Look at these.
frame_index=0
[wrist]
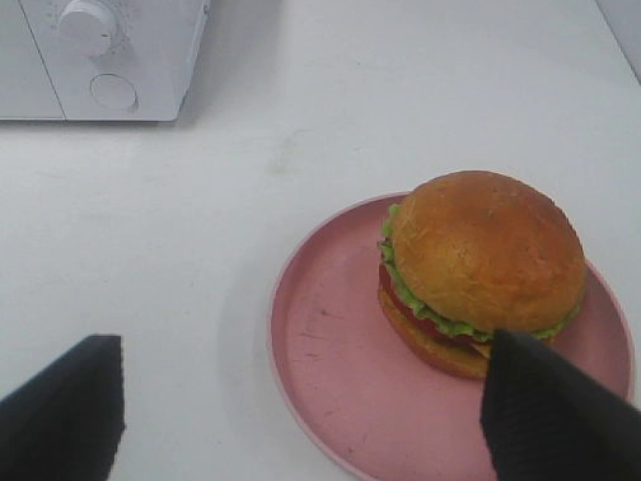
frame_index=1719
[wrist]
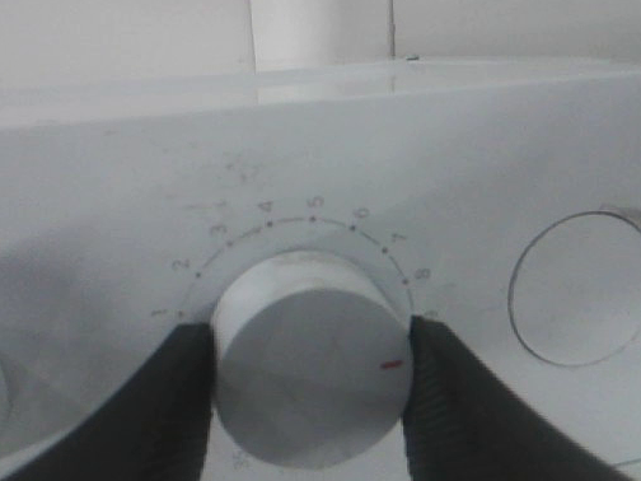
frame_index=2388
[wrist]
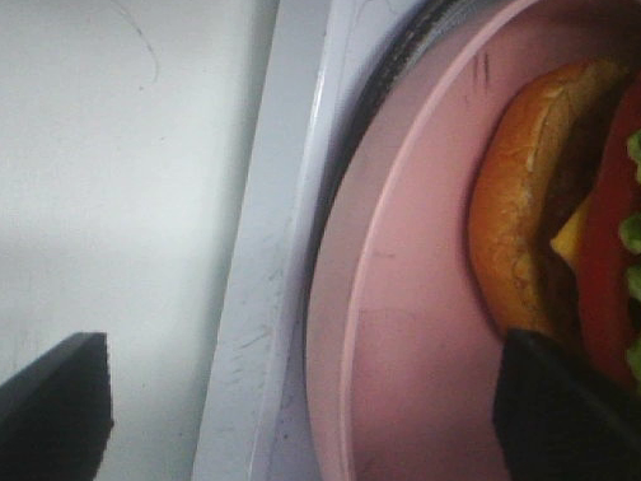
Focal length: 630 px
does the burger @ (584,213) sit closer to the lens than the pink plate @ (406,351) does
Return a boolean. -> true
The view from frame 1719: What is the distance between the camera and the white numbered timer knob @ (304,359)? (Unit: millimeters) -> 110mm
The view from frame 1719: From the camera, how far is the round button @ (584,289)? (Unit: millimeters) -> 139mm
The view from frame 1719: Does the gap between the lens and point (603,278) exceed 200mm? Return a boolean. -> false
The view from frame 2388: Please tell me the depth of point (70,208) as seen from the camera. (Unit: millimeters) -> 184mm
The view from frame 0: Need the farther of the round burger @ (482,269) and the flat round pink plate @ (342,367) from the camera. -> the flat round pink plate
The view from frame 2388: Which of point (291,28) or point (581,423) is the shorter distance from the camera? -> point (581,423)
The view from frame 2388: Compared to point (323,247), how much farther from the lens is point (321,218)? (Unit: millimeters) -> 24mm
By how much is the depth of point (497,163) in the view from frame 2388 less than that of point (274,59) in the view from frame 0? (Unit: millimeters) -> 408mm
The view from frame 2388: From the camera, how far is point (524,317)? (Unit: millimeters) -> 196mm
